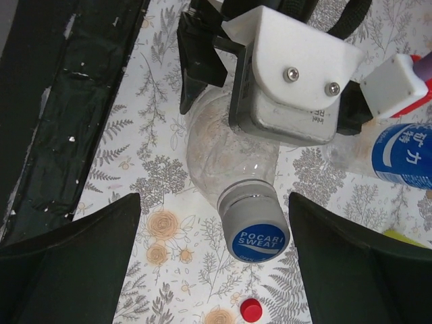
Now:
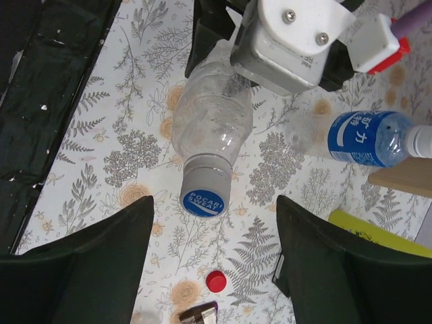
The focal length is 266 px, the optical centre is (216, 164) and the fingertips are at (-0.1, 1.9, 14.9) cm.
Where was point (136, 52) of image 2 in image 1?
[157, 77]
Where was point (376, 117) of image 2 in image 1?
[431, 133]
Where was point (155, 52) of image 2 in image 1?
[176, 75]
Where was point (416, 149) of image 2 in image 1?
out of view
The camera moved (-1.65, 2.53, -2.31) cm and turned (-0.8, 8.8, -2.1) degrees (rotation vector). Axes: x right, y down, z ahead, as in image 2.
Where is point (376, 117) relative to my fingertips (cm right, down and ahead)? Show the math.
Match in image 1: (431, 133)
Lens distortion: small
Without the rotation = (431, 133) rotated by (0.8, -8.8, 2.1) degrees = (372, 139)
Shift in y = 139 - 117 = 22 px
Pixels from centre = 139 - 164 = -25 px
Depth = (focal length * move down - pixels from centre * move ahead) / shift = (266 * 2.53 - (-25) * (-2.31)) / 22 = (672.98 - 57.75) / 22 = 615.23 / 22 = 28.0 cm
Right of the camera ≈ 17.1 cm
Down from the camera ≈ -5.1 cm
Offset = (right, down, depth) - fingertips = (17.1, -5.1, 28.0) - (-0.1, 1.9, 14.9) = (17.2, -7.0, 13.1) cm
Between the fingers? no
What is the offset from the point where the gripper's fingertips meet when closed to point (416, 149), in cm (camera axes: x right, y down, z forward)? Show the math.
Match in image 1: out of view, so can't triangulate
Depth by eye ≈ 24.8 cm
Right of the camera ≈ 19.0 cm
Down from the camera ≈ -1.5 cm
Offset = (right, down, depth) - fingertips = (19.0, -1.5, 24.8) - (-0.1, 1.9, 14.9) = (19.1, -3.4, 9.9) cm
Between the fingers? no
